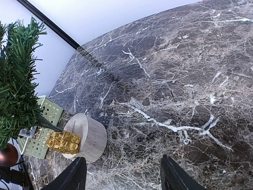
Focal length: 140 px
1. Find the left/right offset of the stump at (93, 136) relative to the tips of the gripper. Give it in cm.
Close to 5.3 cm to the left.
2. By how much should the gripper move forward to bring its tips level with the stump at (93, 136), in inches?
Estimated 4.3 in.
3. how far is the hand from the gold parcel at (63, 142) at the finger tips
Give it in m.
The gap is 0.136 m.
